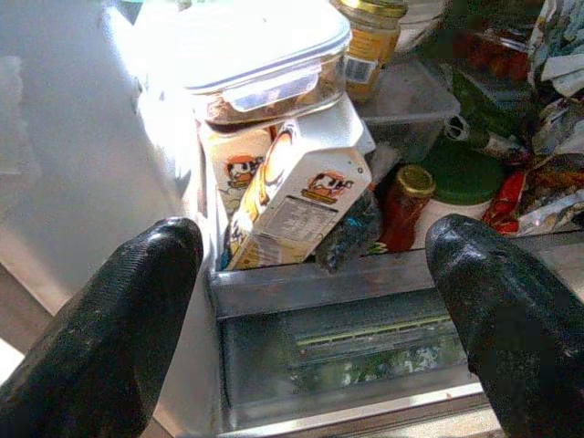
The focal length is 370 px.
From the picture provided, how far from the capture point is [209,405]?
1.195ft

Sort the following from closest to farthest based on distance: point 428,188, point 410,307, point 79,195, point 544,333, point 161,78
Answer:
point 544,333 < point 79,195 < point 161,78 < point 428,188 < point 410,307

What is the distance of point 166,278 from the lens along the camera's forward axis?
0.259 feet

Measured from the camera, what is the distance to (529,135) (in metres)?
0.387

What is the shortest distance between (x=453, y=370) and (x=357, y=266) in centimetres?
19.0

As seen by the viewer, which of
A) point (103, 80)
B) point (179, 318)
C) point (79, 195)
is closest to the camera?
point (179, 318)

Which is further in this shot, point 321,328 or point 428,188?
point 321,328

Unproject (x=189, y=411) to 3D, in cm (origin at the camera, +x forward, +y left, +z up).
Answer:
(29.2, 8.1, -15.1)

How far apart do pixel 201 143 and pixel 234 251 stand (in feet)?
0.358

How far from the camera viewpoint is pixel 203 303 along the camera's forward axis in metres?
0.371

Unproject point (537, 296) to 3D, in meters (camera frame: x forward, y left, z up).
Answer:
(0.064, -0.042, -0.013)

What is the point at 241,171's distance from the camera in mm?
388

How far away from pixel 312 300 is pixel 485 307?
0.381m

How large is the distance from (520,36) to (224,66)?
0.321 meters

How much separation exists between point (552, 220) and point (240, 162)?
0.333 metres

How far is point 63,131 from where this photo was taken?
0.431 ft

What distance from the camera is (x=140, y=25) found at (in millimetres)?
219

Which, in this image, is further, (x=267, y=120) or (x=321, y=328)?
(x=321, y=328)

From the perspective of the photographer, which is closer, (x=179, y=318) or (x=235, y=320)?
(x=179, y=318)

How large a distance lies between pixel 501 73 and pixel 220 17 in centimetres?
32.7

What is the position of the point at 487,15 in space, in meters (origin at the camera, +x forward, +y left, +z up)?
(0.390, -0.206, 0.214)

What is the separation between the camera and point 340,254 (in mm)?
366

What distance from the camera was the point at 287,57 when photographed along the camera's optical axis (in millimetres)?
260
